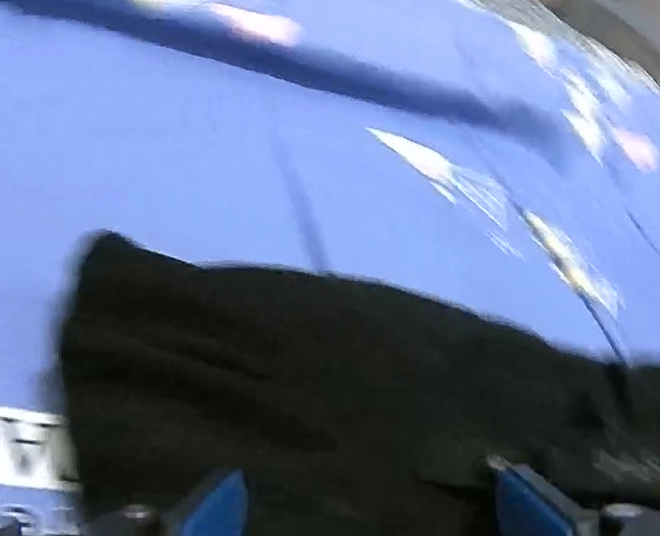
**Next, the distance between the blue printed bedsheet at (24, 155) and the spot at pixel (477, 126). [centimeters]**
52.9

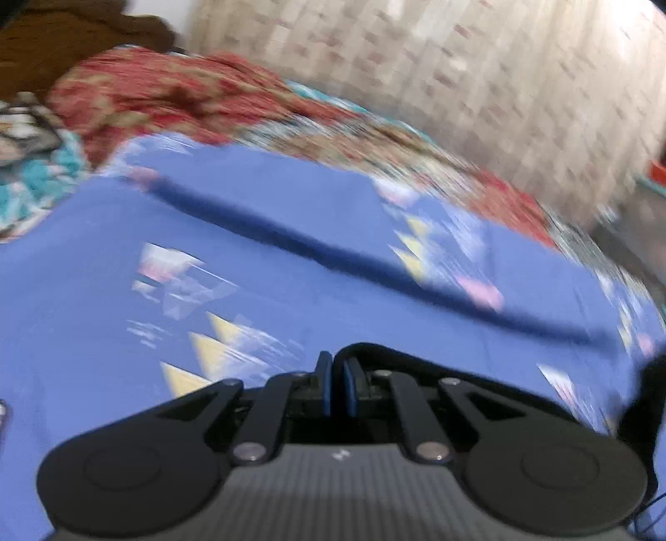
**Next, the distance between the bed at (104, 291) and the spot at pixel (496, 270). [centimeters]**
56.1

